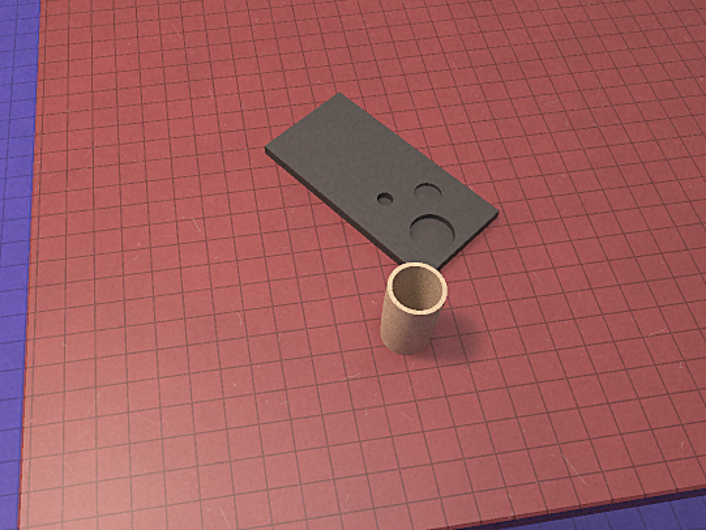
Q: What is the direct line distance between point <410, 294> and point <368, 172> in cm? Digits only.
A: 12.4
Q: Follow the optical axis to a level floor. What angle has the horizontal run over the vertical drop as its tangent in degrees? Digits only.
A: 31
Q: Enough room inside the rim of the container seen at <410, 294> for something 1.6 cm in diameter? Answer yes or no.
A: Yes.
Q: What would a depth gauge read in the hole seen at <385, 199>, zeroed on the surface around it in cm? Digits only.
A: 0.7
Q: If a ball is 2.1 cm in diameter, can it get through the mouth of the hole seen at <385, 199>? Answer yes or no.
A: No.
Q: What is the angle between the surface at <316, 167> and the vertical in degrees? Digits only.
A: 90
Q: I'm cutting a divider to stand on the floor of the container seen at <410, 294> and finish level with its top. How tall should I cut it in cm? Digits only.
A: 6.2
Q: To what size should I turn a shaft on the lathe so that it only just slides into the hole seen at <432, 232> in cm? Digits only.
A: 3.5
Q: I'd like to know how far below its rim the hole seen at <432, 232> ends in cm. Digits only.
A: 0.6
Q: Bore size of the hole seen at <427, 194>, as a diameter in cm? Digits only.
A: 2.2
